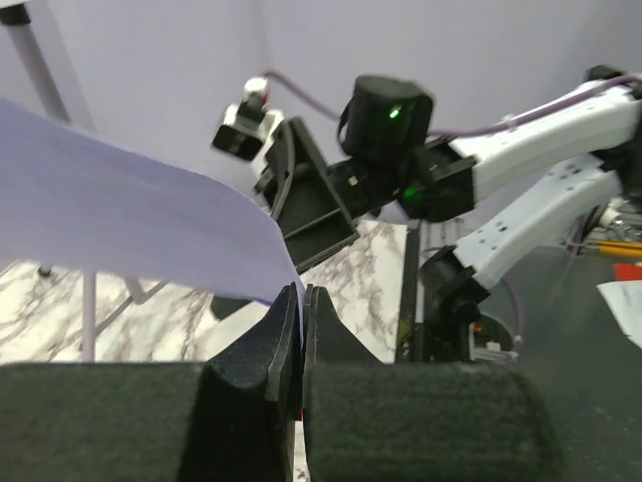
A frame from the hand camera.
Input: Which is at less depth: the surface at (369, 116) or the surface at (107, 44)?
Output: the surface at (369, 116)
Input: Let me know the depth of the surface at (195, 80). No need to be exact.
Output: 76 cm
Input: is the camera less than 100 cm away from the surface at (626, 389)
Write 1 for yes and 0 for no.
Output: 1
